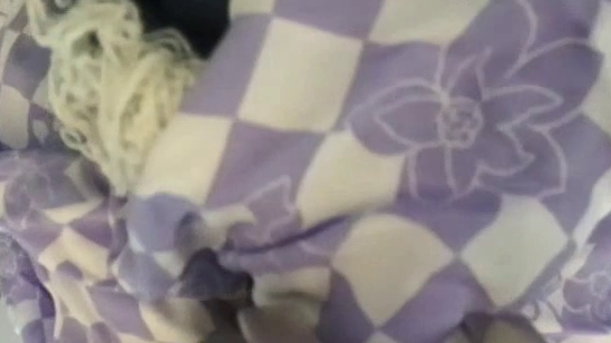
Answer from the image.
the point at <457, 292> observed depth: 12.5 cm
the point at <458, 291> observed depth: 12.5 cm
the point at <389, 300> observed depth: 12.4 cm
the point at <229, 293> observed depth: 13.8 cm
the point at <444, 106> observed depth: 12.7 cm
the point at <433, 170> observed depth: 12.7 cm
